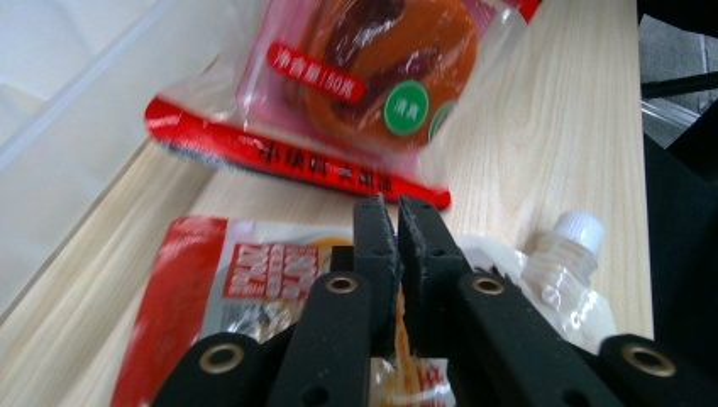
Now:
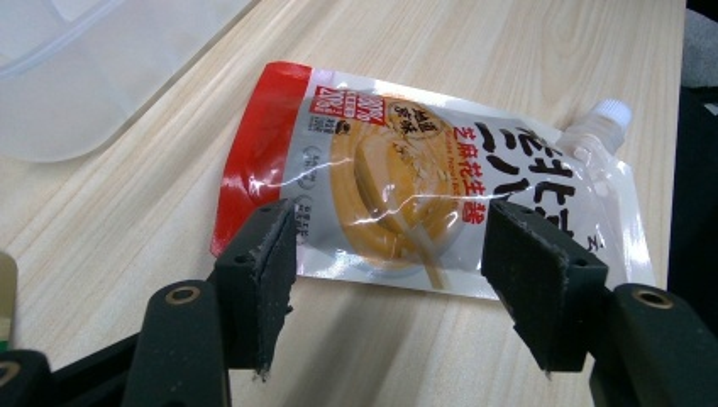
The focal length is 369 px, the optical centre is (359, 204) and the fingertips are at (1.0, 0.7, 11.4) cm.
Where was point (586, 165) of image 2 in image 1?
[557, 311]
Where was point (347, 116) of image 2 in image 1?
[271, 294]
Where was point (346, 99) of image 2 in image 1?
[270, 262]
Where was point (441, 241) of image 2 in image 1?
out of view
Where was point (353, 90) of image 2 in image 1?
[279, 243]
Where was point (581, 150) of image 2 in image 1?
[550, 289]
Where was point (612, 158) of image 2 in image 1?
[585, 291]
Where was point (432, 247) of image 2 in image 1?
out of view
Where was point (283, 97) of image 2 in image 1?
[191, 273]
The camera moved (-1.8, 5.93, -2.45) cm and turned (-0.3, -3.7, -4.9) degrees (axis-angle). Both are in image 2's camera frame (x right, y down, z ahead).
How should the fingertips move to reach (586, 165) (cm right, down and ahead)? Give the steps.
In image 1: (557, 311)
Lens distortion: small
Corrected for the turn = (557, 311) rotated by (0.3, 3.7, 4.9) degrees = (578, 331)
Shift in y = 331 - 165 = 166 px
Pixels from centre = 331 - 204 = 127 px
Depth = (focal length × move down - pixels from centre × move ahead) / shift = (369 × 5.93 - 127 × (-2.45)) / 166 = (2188.17 - (-311.15)) / 166 = 2499.32 / 166 = 15.1 cm
Right of the camera = (x - centre x) × depth / focal length = (586 - 359) × 15.1 / 369 = 9.3 cm
Down from the camera = (y - centre y) × depth / focal length = (165 - 204) × 15.1 / 369 = -1.6 cm
Offset = (right, down, depth) - fingertips = (9.3, -1.6, 15.1) - (1.0, 0.7, 11.4) = (8.3, -2.3, 3.7) cm
Between the fingers? no
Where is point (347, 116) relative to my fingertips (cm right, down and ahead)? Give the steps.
In image 1: (271, 294)
Lens distortion: small
Corrected for the turn = (271, 294) rotated by (0.3, 3.7, 4.9) degrees = (289, 284)
Shift in y = 284 - 116 = 168 px
Pixels from centre = 284 - 204 = 80 px
Depth = (focal length × move down - pixels from centre × move ahead) / shift = (369 × 5.93 - 80 × (-2.45)) / 168 = (2188.17 - (-196)) / 168 = 2384.17 / 168 = 14.2 cm
Right of the camera = (x - centre x) × depth / focal length = (347 - 359) × 14.2 / 369 = -0.5 cm
Down from the camera = (y - centre y) × depth / focal length = (116 - 204) × 14.2 / 369 = -3.4 cm
Offset = (right, down, depth) - fingertips = (-0.5, -3.4, 14.2) - (1.0, 0.7, 11.4) = (-1.5, -4.1, 2.8) cm
Between the fingers? no
